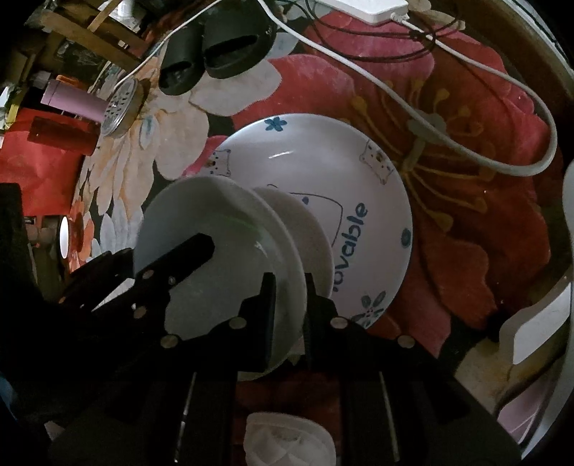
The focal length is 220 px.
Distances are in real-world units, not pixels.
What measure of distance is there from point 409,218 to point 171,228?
0.15 metres

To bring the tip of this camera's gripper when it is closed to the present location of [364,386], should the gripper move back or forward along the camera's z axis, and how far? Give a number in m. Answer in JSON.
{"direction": "back", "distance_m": 0.081}

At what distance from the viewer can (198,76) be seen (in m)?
0.26

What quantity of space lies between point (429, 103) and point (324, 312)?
230 millimetres

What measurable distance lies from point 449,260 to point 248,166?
0.20m

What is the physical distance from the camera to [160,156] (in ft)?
0.93

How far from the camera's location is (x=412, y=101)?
173 millimetres

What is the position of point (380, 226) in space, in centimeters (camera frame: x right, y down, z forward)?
(7.0, -0.1, 14.7)

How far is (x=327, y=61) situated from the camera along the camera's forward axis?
0.20 metres

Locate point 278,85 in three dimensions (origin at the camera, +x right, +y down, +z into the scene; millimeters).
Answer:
(-6, -171, 223)

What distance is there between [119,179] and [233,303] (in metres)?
0.36

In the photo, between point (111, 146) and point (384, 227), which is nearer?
point (384, 227)

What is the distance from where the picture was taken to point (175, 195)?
0.398 feet

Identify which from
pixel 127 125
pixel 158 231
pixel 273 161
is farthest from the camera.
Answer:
pixel 127 125

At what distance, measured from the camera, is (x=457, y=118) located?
6.11 inches

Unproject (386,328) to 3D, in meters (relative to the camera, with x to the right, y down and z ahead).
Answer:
(0.095, 0.093, 0.171)

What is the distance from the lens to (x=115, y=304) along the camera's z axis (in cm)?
7.6

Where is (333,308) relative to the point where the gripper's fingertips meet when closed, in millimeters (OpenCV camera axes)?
(21, -1, -39)

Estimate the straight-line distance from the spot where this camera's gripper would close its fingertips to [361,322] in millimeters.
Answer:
59

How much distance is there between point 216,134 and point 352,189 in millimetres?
182

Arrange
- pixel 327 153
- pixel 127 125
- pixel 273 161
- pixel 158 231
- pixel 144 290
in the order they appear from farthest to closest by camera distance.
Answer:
1. pixel 127 125
2. pixel 273 161
3. pixel 327 153
4. pixel 158 231
5. pixel 144 290

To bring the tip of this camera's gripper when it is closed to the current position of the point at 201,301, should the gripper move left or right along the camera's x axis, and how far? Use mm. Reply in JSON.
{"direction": "left", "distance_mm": 61}

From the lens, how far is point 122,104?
0.961 feet

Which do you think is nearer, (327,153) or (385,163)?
(385,163)

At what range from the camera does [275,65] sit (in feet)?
0.74

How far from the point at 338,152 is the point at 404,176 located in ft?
0.23
